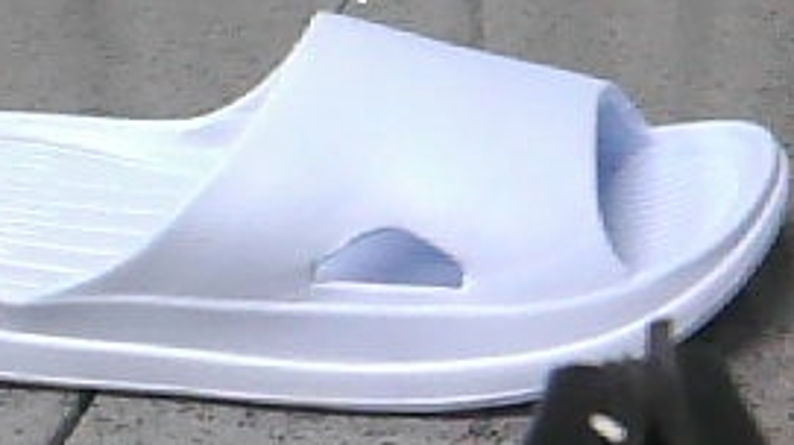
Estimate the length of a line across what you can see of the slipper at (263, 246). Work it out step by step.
True size ≈ 7.2 cm
Opposite edges: (252, 398), (278, 68)
Apparent size = √((278 − 252)² + (398 − 68)²) = 331 px
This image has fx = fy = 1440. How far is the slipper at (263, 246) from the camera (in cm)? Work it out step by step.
Distance = focal length × true size ÷ apparent size = 1440 × 7.2 ÷ 331 = 31.3 cm
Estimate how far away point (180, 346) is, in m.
0.304
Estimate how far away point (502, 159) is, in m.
0.318
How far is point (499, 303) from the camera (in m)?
0.301
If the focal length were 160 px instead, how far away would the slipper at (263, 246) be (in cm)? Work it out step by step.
Distance = focal length × true size ÷ apparent size = 160 × 7.2 ÷ 331 = 3.5 cm
